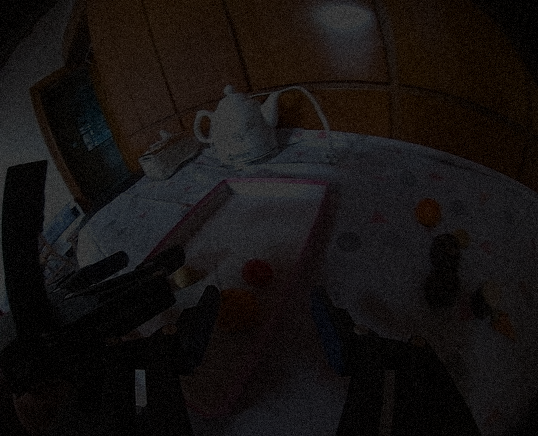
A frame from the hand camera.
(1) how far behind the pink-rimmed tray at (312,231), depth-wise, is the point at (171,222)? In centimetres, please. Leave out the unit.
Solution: 14.2
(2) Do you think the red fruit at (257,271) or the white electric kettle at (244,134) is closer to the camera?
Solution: red fruit
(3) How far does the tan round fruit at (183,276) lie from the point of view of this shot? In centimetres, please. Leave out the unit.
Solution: 21.7
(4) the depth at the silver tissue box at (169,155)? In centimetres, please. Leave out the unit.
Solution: 55.7
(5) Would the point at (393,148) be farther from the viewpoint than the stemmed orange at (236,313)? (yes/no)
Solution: Yes
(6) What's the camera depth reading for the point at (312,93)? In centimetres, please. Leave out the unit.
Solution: 41.6
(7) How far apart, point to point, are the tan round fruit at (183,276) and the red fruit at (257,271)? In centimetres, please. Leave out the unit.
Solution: 8.6
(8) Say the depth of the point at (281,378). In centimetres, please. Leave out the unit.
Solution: 13.7
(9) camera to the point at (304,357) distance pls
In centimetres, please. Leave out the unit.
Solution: 14.7
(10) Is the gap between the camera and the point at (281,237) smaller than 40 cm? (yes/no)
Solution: Yes
